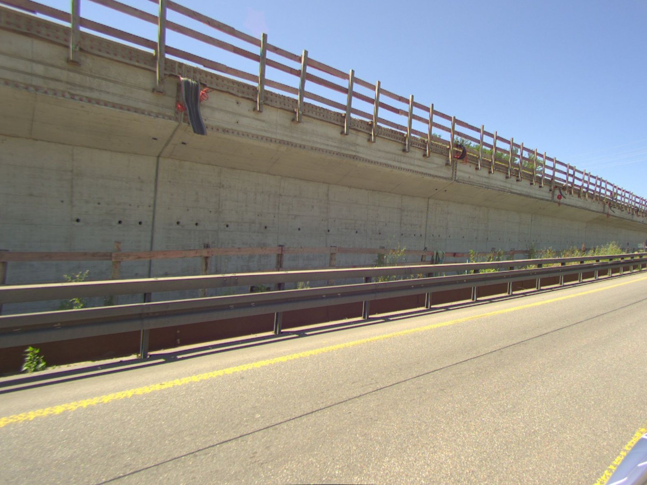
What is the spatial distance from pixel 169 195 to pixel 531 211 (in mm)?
19309

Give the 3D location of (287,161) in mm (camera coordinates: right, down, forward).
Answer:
(-923, -2014, 10401)

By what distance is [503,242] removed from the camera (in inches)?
772

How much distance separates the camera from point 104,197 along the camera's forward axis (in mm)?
8196

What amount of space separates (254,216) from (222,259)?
1.36 m

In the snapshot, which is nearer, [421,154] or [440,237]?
[421,154]

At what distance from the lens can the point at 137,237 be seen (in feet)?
28.4

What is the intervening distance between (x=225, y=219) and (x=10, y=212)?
13.6 ft

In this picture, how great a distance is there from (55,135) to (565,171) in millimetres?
23059

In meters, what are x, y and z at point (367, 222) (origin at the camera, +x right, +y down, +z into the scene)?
(1.46, -0.65, 13.21)

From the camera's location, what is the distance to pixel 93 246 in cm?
814

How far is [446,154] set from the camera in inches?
556

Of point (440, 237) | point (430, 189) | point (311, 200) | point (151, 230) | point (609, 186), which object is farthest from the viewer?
point (609, 186)

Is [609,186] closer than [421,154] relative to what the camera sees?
No

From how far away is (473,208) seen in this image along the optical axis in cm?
1750

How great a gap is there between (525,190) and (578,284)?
6.06 m

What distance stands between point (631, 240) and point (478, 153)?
32.8 m

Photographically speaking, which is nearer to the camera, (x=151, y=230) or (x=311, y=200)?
(x=151, y=230)

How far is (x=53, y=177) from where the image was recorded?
7636 mm

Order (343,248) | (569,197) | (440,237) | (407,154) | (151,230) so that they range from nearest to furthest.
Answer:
(151,230) < (343,248) < (407,154) < (440,237) < (569,197)

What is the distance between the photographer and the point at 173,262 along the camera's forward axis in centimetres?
917

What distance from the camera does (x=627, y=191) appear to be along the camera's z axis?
102 ft

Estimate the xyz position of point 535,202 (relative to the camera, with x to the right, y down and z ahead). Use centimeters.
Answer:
(1086, -196, 2031)
